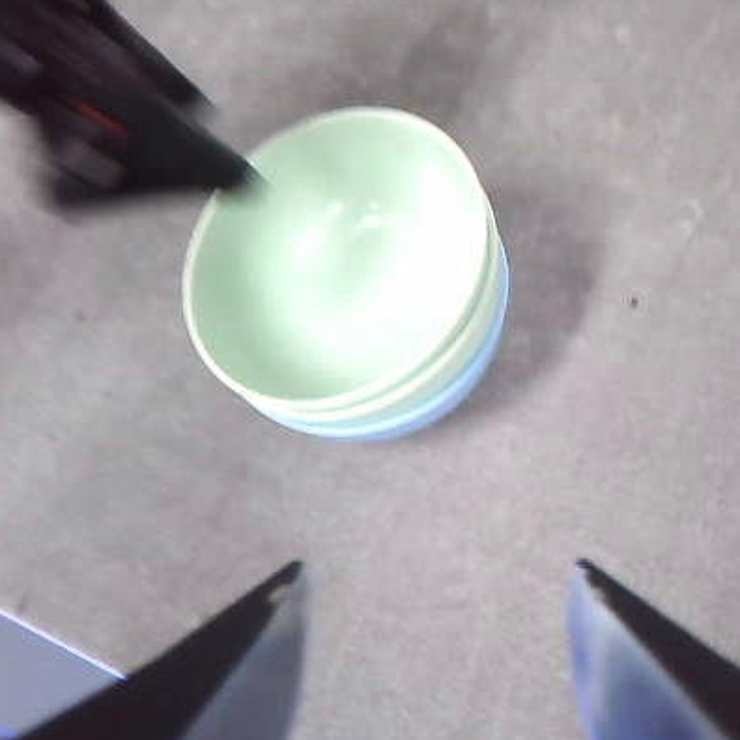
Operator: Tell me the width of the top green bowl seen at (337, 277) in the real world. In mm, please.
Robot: It's about 134 millimetres across.
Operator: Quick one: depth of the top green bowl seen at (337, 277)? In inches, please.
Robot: Roughly 16.1 inches from the viewpoint.
